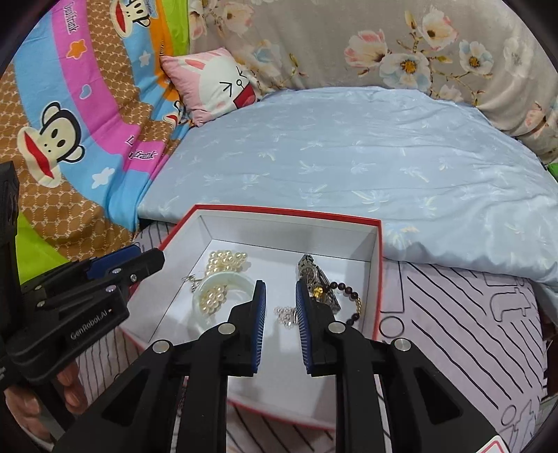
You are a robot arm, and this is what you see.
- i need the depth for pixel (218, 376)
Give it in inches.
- Approximately 2.1 in
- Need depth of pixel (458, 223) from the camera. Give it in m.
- Approximately 0.207 m
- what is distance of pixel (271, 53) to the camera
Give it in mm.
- Approximately 683 mm
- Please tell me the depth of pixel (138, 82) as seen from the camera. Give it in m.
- Approximately 0.451 m
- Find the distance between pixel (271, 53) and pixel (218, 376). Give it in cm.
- Approximately 103.3 cm
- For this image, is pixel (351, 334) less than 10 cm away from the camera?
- Yes
